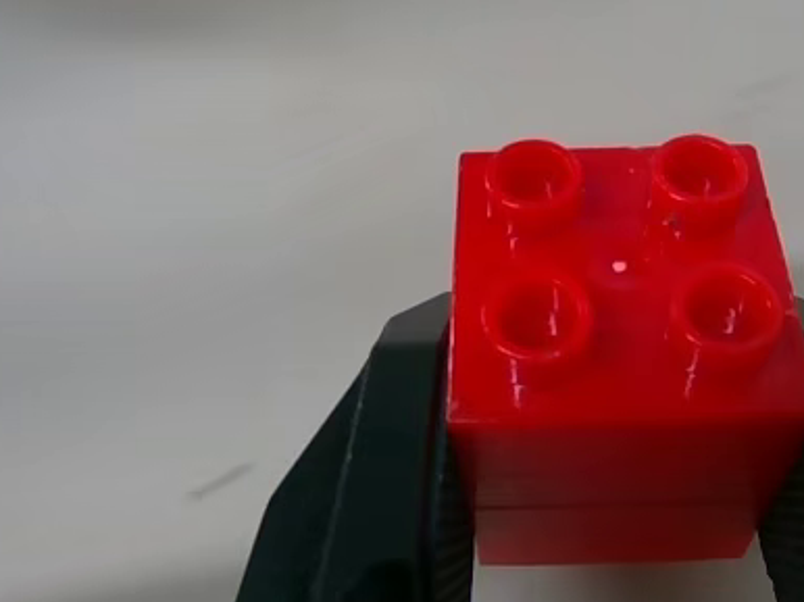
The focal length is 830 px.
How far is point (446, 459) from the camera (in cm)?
6.5
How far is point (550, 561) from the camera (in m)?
0.085
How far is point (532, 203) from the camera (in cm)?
7.6
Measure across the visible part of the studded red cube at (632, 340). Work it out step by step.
Physical size ≈ 4.2 cm
Opposite edges: (627, 148), (638, 558)
Apparent size = √((638 − 627)² + (558 − 148)²) = 410 px
